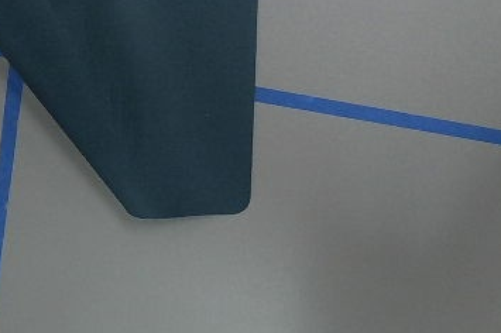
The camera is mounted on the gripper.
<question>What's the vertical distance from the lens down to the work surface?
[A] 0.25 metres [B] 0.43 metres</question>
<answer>[B] 0.43 metres</answer>
